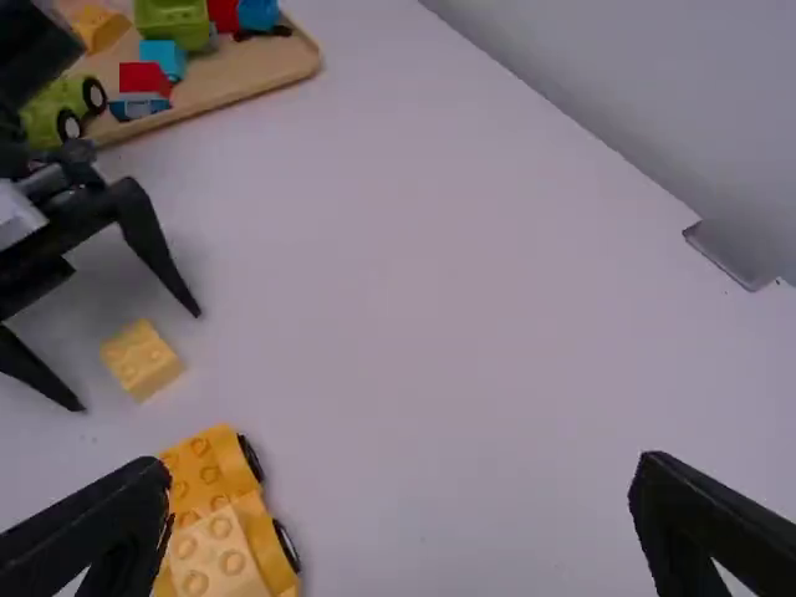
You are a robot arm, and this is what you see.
To push the yellow toy car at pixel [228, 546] toward the gripper, which side of it should your hand go on, left or right, as seen from the camera?
left
If each half of the frame held a separate inventory, which half's inventory, left or right, would be missing the yellow toy car?
right
From the camera's view, which side of the gripper, right or left, is opposite the side the pale yellow block at pixel [142, 361] is on?
right
Of the right or left border of the picture, which does the pale yellow block at pixel [142, 361] sit nearer to?
left
